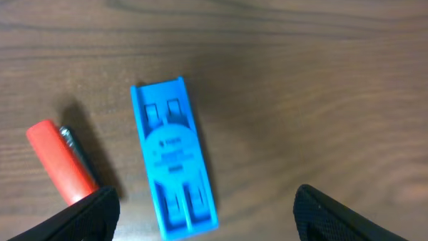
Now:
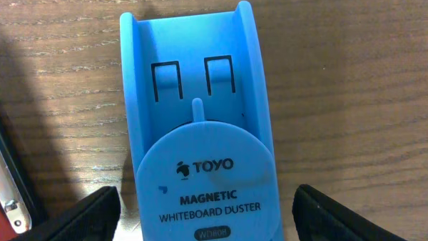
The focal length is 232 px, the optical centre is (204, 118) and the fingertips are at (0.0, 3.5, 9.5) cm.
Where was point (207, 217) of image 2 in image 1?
[172, 162]
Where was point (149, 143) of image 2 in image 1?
[146, 135]
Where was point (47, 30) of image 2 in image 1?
[95, 95]
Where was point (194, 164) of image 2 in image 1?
[165, 141]
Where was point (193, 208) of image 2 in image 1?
[167, 159]
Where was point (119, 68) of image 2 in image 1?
[130, 109]
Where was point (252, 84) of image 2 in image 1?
[186, 109]
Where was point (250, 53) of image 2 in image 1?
[184, 97]
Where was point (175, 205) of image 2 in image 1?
[159, 158]
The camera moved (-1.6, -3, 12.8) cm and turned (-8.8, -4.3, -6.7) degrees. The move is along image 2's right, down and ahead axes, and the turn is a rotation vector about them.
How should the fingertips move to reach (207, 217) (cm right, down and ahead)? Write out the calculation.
Match in image 1: (172, 162)
Lens distortion: small
Without the rotation = (172, 162) rotated by (8.8, 4.3, 6.7) degrees = (187, 123)
Disparity in y = 123 - 217 = -94 px
Pixels from centre = 123 - 118 = 5 px
Depth = (focal length · move down - pixels from centre · move ahead) / disparity = (232 · (-3) - 5 · 12.8) / (-94) = (-696 - 64) / (-94) = -760 / (-94) = 8.1 cm
Right of the camera = (x - centre x) · depth / focal length = (207 - 204) · 8.1 / 232 = 0.1 cm
Down from the camera = (y - centre y) · depth / focal length = (217 - 118) · 8.1 / 232 = 3.5 cm
Offset = (right, down, depth) - fingertips = (0.1, 3.5, 8.1) - (0.0, 3.5, 9.5) = (0.1, 0.0, -1.4) cm
Would closing now pinch that exact spot? yes
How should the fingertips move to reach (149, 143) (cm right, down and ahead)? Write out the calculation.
Match in image 1: (146, 135)
Lens distortion: small
Without the rotation = (146, 135) rotated by (8.8, 4.3, 6.7) degrees = (165, 94)
Disparity in y = 94 - 143 = -49 px
Pixels from centre = 94 - 118 = -24 px
Depth = (focal length · move down - pixels from centre · move ahead) / disparity = (232 · (-3) - (-24) · 12.8) / (-49) = (-696 - (-307.2)) / (-49) = -388.8 / (-49) = 7.9 cm
Right of the camera = (x - centre x) · depth / focal length = (149 - 204) · 7.9 / 232 = -1.9 cm
Down from the camera = (y - centre y) · depth / focal length = (143 - 118) · 7.9 / 232 = 0.9 cm
Offset = (right, down, depth) - fingertips = (-1.9, 0.9, 7.9) - (0.0, 3.5, 9.5) = (-1.9, -2.6, -1.6) cm
Would closing now pinch that exact spot? no
